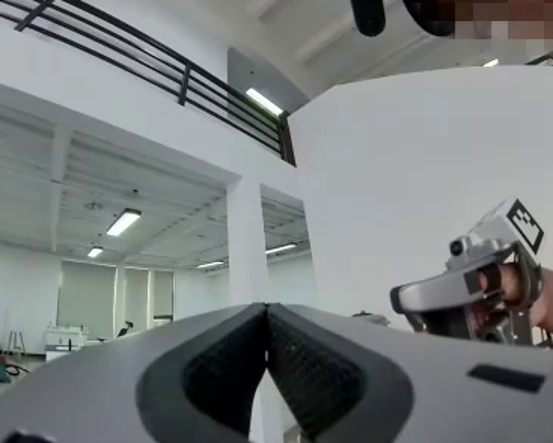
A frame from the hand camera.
point 278,47 camera depth = 3.85 m
point 351,151 camera depth = 2.37 m
point 311,58 camera depth = 4.50 m
point 338,240 camera depth = 2.35 m
point 320,134 camera depth = 2.67 m
